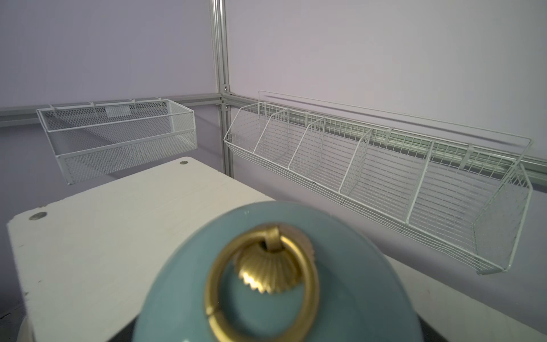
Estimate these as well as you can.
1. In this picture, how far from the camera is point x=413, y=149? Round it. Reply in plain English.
Relative to the camera, point x=413, y=149 sits at a depth of 14in.
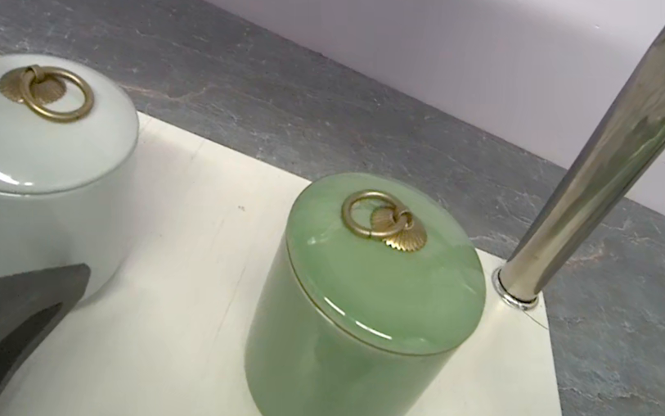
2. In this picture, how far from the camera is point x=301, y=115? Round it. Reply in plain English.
Relative to the camera, point x=301, y=115 sits at a depth of 20in.
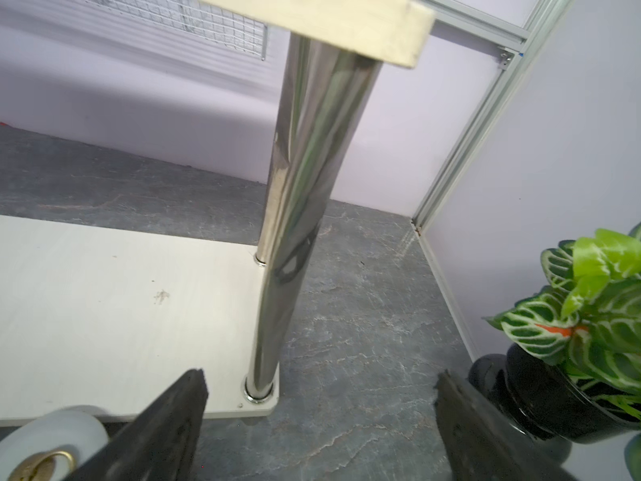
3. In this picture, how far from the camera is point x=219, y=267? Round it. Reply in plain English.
Relative to the camera, point x=219, y=267 sits at a depth of 14in.
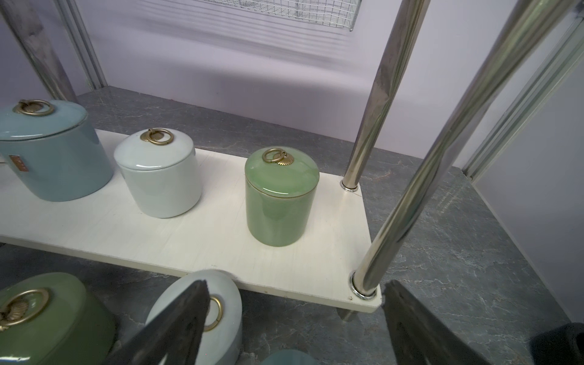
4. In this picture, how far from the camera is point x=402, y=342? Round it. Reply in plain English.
Relative to the camera, point x=402, y=342 sits at a depth of 3in.
